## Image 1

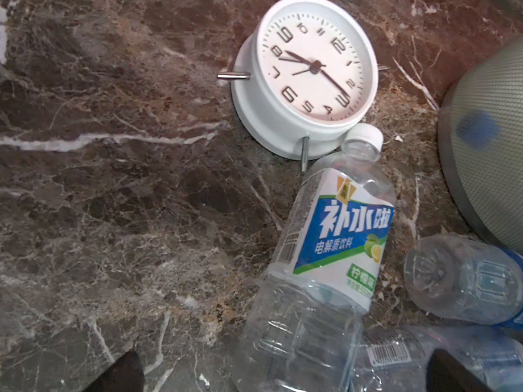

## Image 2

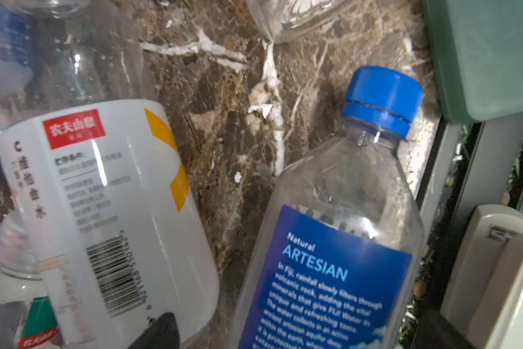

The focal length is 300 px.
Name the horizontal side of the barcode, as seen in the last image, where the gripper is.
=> Right
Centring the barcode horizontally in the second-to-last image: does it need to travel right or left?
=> Left
